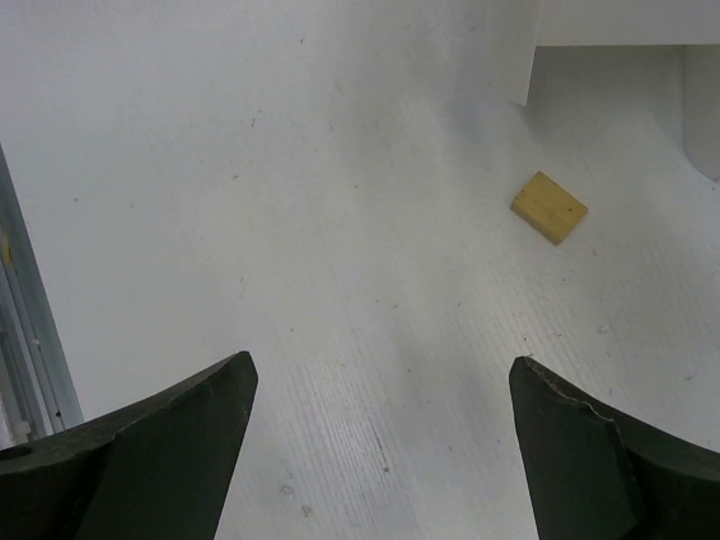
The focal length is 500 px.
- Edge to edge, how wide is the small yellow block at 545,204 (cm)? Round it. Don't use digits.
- Three centimetres.
